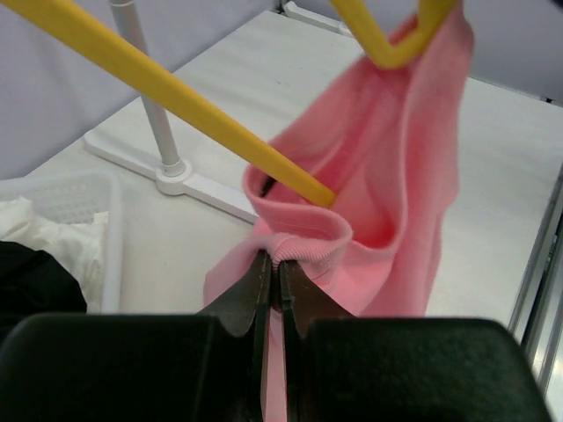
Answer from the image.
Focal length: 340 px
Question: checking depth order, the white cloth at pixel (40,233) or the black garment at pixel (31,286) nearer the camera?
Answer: Looks like the black garment.

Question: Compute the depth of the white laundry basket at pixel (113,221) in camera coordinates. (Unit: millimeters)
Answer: 373 millimeters.

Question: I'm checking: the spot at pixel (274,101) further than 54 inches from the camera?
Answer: nope

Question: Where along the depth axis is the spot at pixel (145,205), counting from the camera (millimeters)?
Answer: Roughly 511 millimeters.

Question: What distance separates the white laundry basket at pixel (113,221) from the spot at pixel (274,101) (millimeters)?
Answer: Looks like 386 millimeters.

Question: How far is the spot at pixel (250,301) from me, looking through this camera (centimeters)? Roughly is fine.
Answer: The depth is 9 centimeters.

